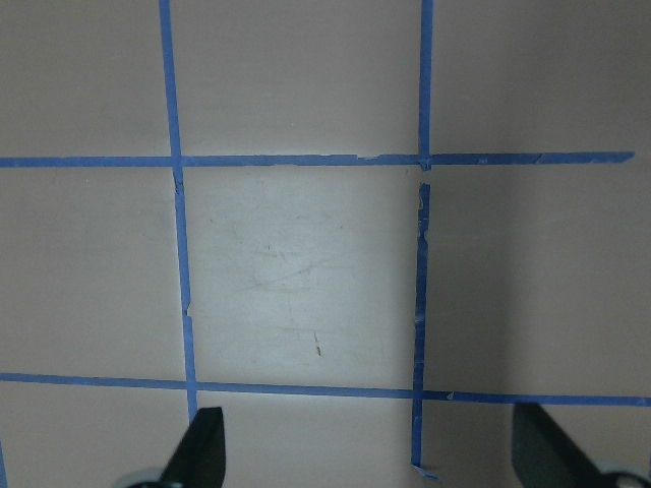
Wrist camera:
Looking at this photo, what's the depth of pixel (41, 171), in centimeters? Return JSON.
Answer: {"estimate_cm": 47.5}
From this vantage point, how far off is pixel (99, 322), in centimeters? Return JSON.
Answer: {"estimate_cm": 50.3}
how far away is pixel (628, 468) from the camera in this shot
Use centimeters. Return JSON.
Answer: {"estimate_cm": 48.0}
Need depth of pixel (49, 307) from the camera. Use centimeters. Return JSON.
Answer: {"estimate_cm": 50.4}
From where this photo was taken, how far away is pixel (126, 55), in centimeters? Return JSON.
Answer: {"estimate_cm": 44.4}
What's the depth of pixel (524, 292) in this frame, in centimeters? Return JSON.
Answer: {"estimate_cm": 45.5}
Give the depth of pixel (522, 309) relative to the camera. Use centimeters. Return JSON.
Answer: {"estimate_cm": 45.8}
